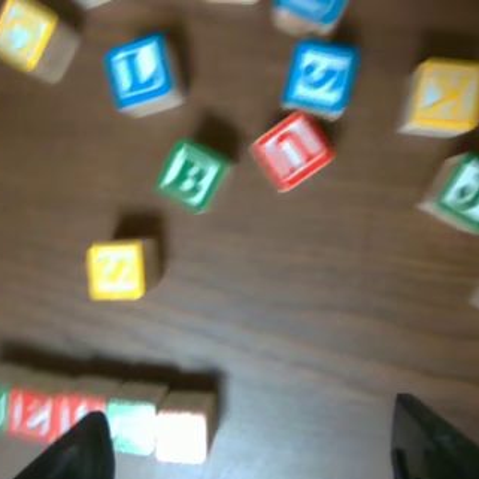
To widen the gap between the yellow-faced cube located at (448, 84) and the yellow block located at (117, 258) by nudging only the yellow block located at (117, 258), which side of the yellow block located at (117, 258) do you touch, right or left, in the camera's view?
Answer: right
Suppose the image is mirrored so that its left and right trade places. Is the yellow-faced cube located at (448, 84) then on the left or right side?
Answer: left
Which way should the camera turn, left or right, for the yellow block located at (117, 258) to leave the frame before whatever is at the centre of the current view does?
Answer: right
